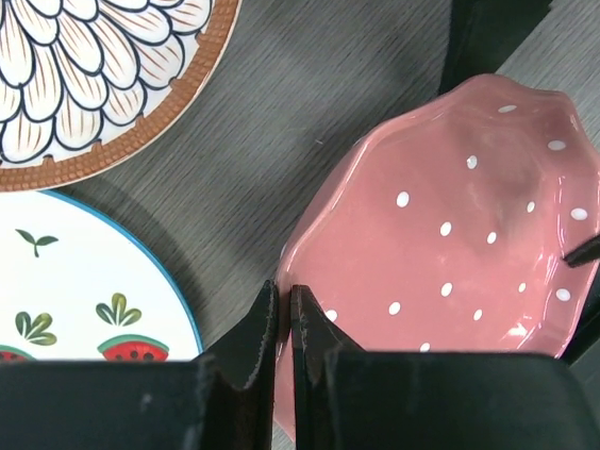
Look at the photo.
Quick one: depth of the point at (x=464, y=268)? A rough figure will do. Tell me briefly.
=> Somewhere near 20 cm.
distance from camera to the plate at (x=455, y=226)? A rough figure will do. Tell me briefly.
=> Estimated at 19 cm.
